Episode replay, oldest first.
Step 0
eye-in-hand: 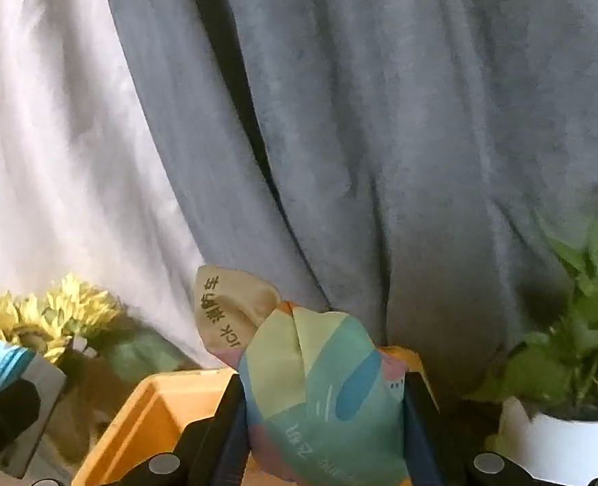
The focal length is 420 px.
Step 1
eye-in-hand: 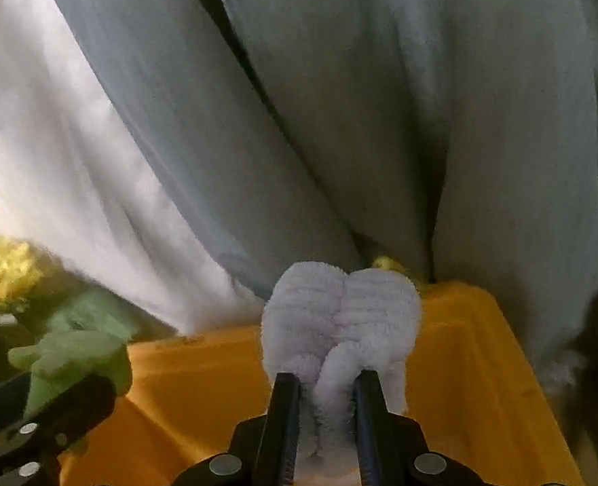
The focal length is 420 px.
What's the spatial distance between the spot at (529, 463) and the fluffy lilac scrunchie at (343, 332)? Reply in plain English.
Measured in 3D, the distance from the spot at (529, 463) to the fluffy lilac scrunchie at (343, 332) is 0.104m.
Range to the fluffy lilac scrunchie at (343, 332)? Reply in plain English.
From the viewpoint of this photo, the fluffy lilac scrunchie at (343, 332) is 0.135m away.
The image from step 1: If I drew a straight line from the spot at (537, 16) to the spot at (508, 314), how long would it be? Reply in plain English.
Going straight from the spot at (537, 16) to the spot at (508, 314) covers 0.188m.
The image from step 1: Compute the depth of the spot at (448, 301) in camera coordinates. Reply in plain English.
The spot at (448, 301) is at a depth of 0.241m.
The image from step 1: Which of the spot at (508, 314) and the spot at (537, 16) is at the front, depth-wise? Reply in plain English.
Between the spot at (537, 16) and the spot at (508, 314), the nearer to the camera turns out to be the spot at (537, 16).
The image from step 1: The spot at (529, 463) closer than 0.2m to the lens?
yep
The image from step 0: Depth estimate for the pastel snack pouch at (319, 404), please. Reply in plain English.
The range from the camera to the pastel snack pouch at (319, 404) is 0.095m.
